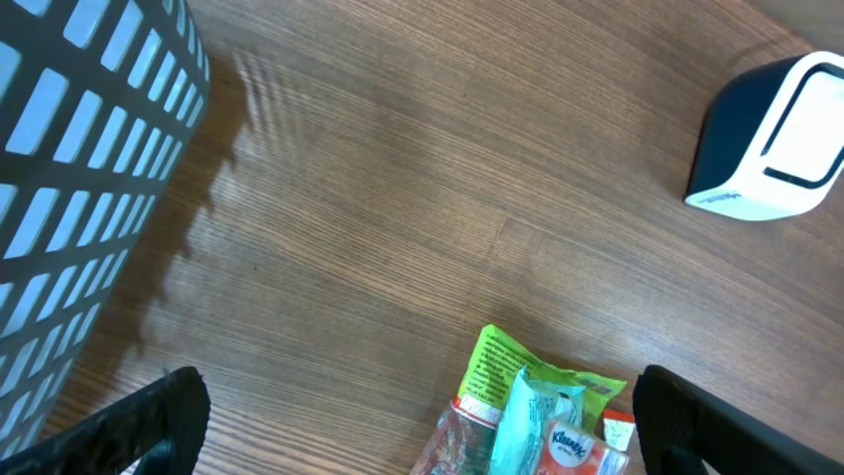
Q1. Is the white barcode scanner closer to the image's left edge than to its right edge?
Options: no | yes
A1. no

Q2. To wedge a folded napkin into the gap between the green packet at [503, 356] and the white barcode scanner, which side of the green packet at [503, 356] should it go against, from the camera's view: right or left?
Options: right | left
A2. right

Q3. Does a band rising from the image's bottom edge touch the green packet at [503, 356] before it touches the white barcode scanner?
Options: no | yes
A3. yes

